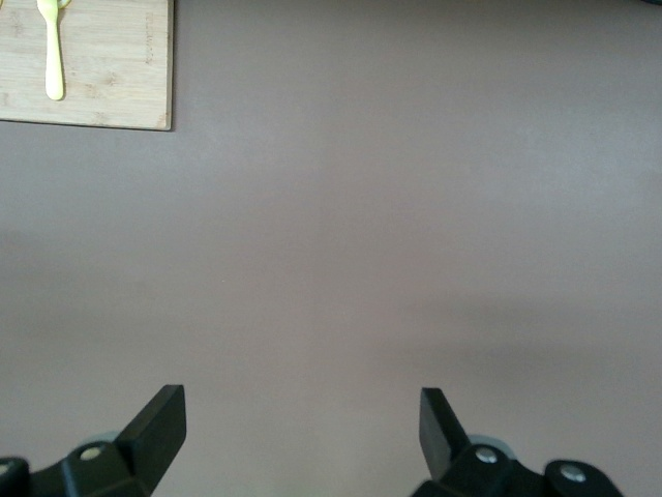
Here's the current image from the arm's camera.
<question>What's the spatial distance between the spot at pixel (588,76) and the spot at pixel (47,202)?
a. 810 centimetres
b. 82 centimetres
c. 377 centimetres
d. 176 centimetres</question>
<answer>b</answer>
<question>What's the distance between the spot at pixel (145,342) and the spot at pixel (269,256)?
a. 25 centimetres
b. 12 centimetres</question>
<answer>a</answer>
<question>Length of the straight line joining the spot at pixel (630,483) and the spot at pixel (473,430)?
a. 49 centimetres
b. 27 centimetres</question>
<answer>b</answer>
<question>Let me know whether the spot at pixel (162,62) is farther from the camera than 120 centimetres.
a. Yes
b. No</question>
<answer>b</answer>
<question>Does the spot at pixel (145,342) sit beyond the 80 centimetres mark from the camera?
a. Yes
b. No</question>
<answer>b</answer>
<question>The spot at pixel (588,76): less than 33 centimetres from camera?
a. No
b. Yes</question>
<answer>a</answer>
